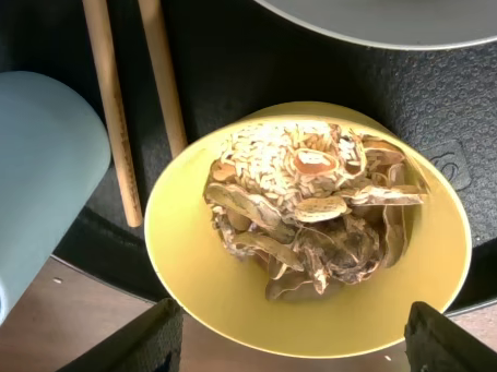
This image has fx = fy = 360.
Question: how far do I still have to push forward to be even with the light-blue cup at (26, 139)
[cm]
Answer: 4.2 centimetres

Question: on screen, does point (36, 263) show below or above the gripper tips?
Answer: above

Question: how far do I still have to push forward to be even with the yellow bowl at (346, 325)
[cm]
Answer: 5.3 centimetres

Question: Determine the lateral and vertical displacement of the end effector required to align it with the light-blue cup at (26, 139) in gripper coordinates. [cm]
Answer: left 8.9 centimetres / up 3.7 centimetres

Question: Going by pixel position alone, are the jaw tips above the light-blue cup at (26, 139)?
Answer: no

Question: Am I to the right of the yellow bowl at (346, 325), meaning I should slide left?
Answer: no

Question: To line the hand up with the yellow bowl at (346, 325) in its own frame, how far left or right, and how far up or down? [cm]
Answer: right 2.6 centimetres / down 5.7 centimetres

